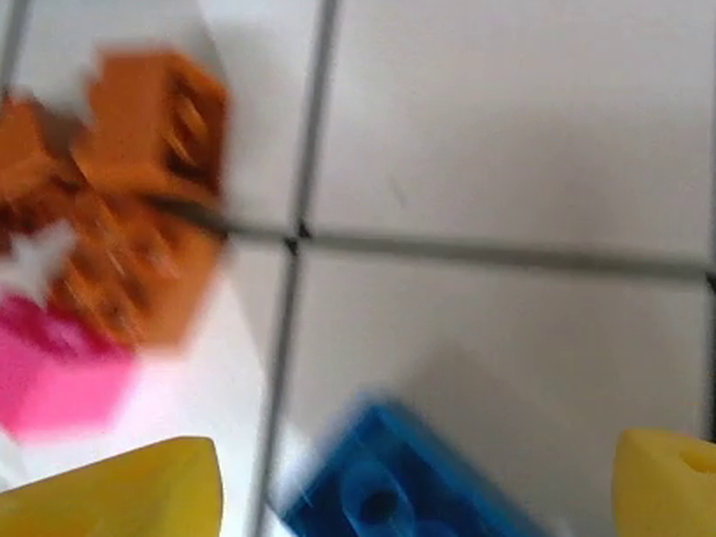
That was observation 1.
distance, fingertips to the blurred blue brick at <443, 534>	5.1 cm.
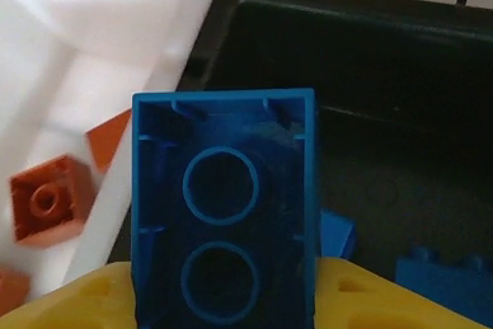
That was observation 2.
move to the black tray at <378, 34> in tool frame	4.5 cm to the right, 2.7 cm up and 7.0 cm forward.
